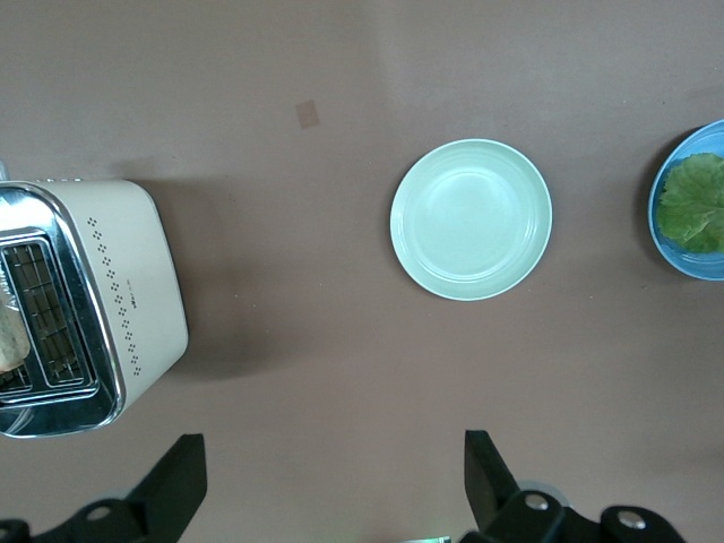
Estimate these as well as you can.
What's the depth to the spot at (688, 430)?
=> 0.623 meters
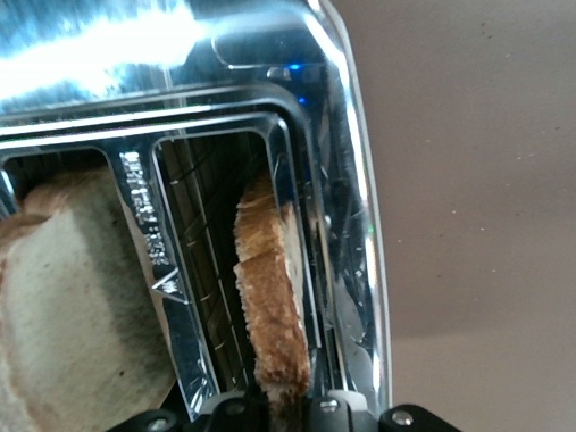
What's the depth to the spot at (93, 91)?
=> 0.133 meters
